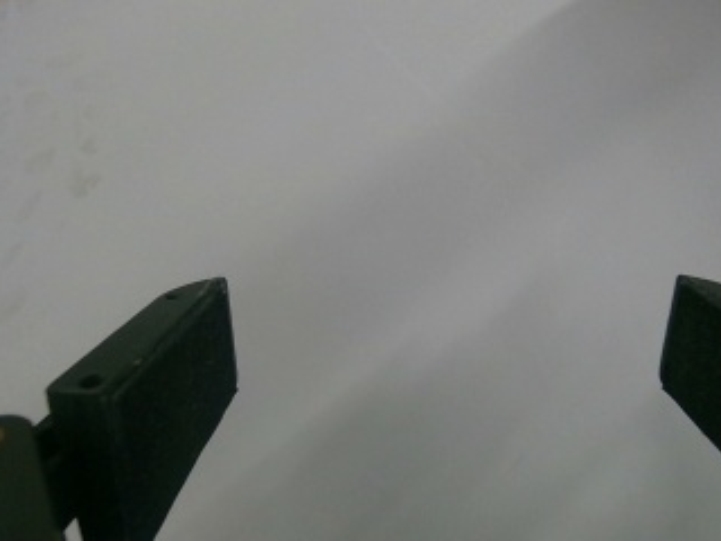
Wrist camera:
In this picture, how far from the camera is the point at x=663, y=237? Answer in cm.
~14.6 centimeters
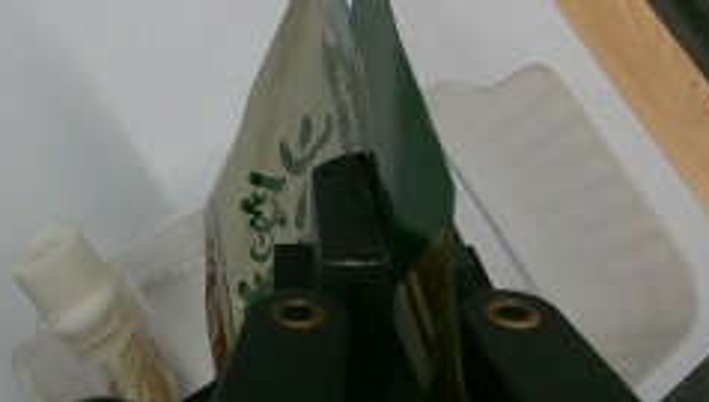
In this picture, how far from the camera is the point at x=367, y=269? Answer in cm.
~8.2 centimeters
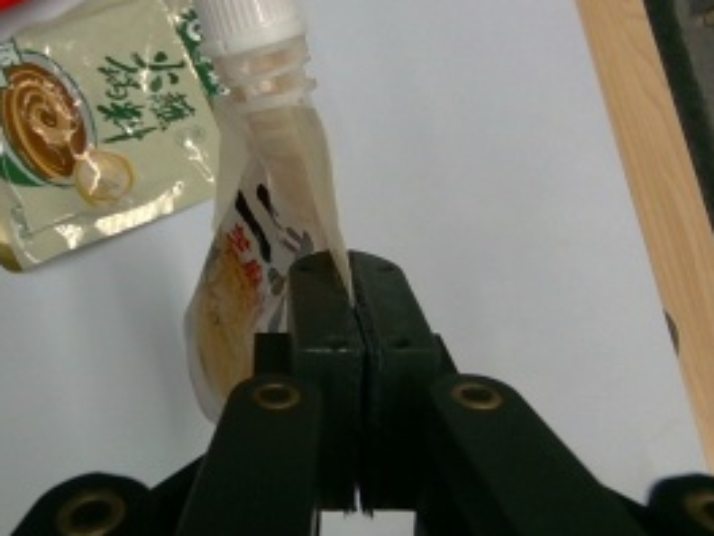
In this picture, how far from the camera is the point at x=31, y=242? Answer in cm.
~26.8 centimeters
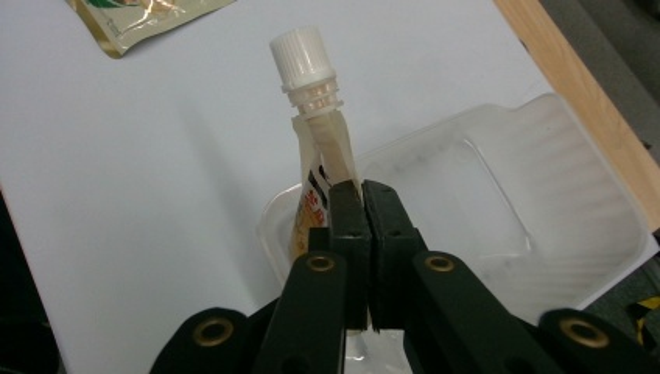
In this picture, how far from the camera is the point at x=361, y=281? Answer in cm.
~8.0 centimeters
